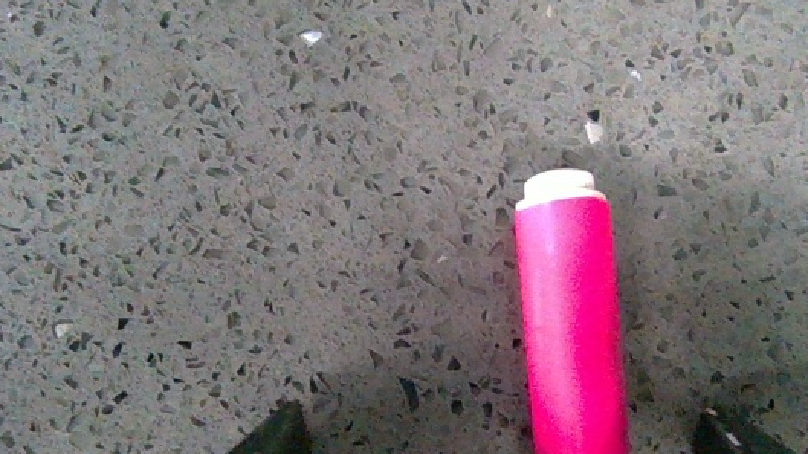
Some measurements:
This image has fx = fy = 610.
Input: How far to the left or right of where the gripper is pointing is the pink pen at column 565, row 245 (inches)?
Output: Right: 0.4 in.
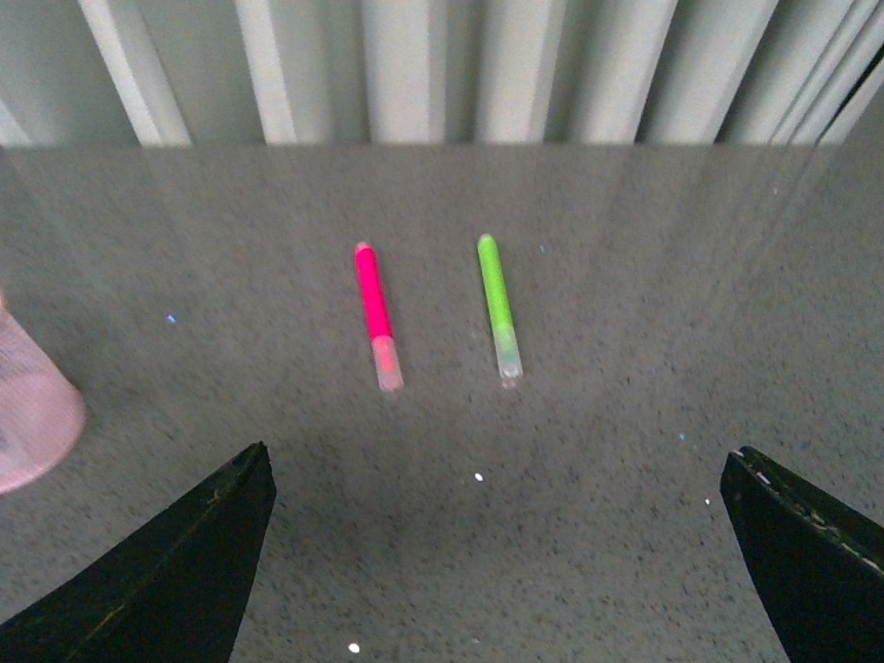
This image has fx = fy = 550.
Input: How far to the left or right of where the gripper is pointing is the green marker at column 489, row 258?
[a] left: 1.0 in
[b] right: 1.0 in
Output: [b] right: 1.0 in
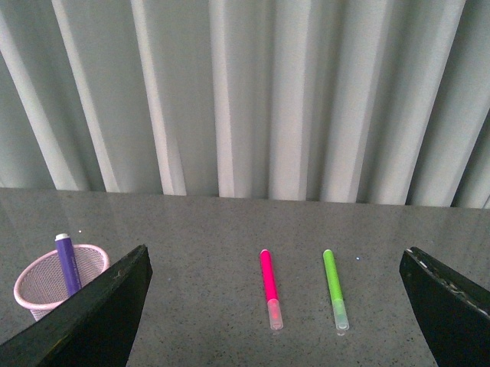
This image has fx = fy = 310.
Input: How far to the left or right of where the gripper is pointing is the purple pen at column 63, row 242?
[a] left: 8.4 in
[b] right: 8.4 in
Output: [a] left: 8.4 in
